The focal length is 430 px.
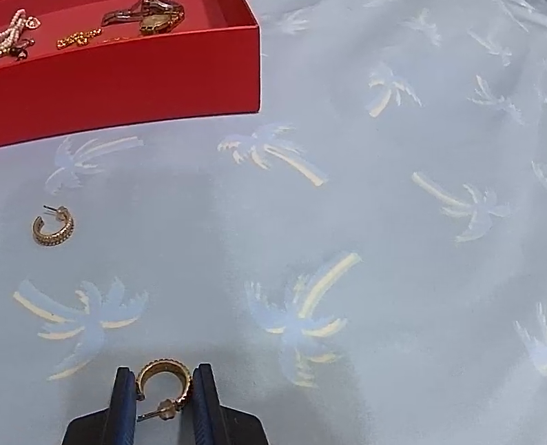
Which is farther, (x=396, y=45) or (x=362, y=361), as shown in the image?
(x=396, y=45)

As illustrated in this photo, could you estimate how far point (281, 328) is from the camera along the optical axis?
5.43 inches

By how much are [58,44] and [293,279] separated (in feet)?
0.890

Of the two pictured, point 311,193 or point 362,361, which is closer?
point 362,361

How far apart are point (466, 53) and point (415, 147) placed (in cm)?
15.0

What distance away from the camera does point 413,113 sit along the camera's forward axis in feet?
0.758

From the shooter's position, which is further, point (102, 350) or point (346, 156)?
point (346, 156)

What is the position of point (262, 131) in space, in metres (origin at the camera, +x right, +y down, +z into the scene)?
(-0.004, -0.045, 0.211)

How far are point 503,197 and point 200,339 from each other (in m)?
0.161

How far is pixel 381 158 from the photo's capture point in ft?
0.665

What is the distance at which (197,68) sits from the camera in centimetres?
19.6

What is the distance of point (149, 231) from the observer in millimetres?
163

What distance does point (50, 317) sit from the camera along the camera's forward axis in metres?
0.133

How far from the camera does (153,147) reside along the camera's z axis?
200 millimetres

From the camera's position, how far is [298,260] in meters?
0.158

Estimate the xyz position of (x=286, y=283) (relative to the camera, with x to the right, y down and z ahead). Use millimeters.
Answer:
(5, 21, 150)

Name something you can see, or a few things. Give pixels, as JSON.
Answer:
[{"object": "hoop earring", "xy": [159, 374]}]

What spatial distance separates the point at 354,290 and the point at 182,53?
0.427ft
